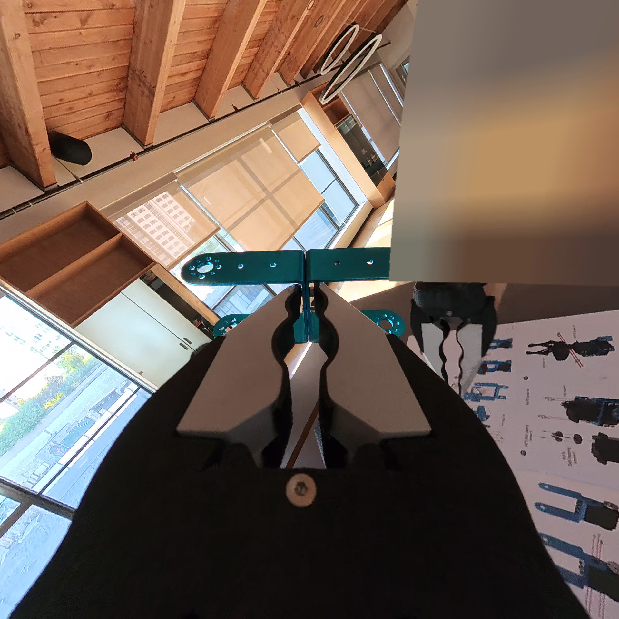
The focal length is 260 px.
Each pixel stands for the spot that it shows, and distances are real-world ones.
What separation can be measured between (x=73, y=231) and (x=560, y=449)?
3635 millimetres

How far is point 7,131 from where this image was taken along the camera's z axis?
2083 mm

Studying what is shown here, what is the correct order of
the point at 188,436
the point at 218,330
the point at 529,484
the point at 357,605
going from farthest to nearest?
the point at 529,484 > the point at 218,330 > the point at 188,436 > the point at 357,605

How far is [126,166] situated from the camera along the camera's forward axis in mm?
3059

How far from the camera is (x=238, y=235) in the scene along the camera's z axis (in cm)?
395.6

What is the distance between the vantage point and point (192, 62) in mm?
3182

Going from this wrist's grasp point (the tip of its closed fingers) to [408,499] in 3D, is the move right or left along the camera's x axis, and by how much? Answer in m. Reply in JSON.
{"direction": "right", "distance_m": 0.019}

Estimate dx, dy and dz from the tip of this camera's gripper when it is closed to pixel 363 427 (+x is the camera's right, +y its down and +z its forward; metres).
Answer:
(0.014, 0.044, -0.087)

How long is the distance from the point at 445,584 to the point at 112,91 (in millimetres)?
3988

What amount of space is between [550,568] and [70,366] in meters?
3.63

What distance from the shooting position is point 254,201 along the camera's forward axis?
4.25 meters

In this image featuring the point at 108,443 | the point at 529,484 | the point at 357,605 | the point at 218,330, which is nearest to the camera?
the point at 357,605

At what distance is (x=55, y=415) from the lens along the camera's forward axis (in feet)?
8.26

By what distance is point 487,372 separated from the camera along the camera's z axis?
366mm

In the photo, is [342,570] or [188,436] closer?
[342,570]

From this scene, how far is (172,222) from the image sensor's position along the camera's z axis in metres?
3.37

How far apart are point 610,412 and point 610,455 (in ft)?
0.14

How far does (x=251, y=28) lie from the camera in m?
2.95

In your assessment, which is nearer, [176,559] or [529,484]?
[176,559]

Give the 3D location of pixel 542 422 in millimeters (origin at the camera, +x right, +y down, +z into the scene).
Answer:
(255, 124, 285)

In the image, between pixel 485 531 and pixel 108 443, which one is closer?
pixel 485 531

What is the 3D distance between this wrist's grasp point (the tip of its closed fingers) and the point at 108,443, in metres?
3.61

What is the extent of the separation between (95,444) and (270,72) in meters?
5.66

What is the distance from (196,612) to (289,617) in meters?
0.01

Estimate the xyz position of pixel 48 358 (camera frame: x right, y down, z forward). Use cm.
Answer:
(-256.2, 48.6, 254.9)

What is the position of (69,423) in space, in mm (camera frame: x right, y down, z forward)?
(-2370, 1128, 2564)

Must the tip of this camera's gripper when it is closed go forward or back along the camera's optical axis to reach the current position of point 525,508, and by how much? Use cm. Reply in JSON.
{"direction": "back", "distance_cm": 10.2}
